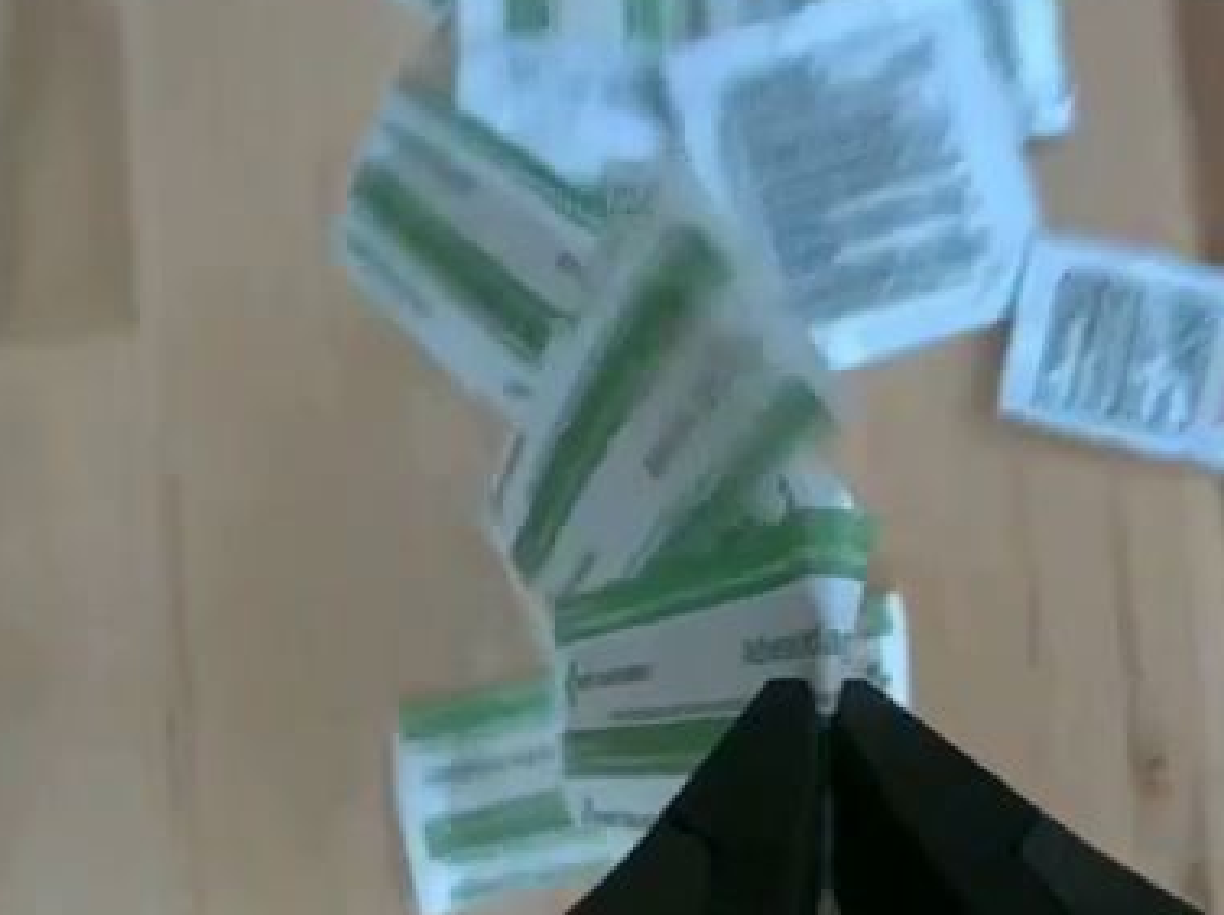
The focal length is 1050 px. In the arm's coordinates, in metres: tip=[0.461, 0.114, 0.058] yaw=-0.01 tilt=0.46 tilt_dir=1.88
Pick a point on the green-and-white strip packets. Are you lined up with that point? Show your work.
Green-and-white strip packets: pixel (728, 631)
Where the gripper would land: (852, 680)
Error right in the image ≈ -0.012 m
Error up in the image ≈ 0.009 m
Image right, in the arm's axes = (cos(yaw), sin(yaw)) = (cos(-0.01), sin(-0.01)) = (1.000, -0.010)
Image up, in the arm's axes = (-sin(yaw), cos(yaw)) = (0.010, 1.000)
Move = error right × image right + error up × image up = -0.012 × (1.000, -0.010) + 0.009 × (0.010, 1.000) = (-0.012, 0.009) m
Goal = tip + move = (0.461, 0.114) + (-0.012, 0.009) = (0.449, 0.123) m
Length of the move = √((-0.012)² + 0.009²) = 0.015 m
Lined up (within 0.02 m)? 0.015 < 0.02, so yes
